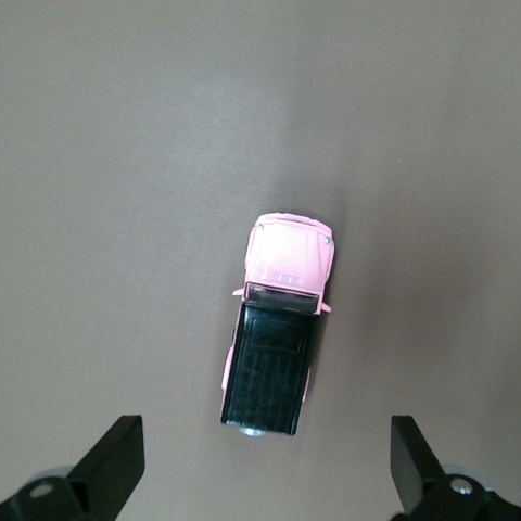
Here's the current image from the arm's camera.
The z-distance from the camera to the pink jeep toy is 24.6cm.
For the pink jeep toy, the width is 4.4cm.
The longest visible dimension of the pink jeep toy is 13.0cm.
